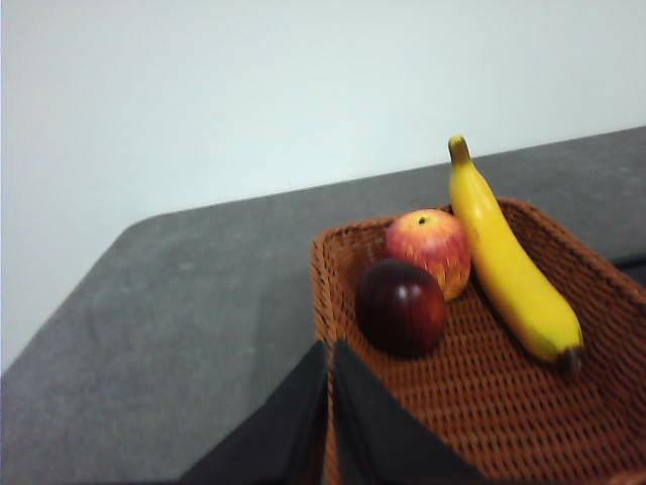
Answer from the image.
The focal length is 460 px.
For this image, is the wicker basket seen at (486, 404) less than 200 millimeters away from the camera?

no

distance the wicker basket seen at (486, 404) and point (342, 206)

403 millimeters

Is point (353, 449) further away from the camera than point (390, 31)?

no

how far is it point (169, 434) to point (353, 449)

261 millimeters

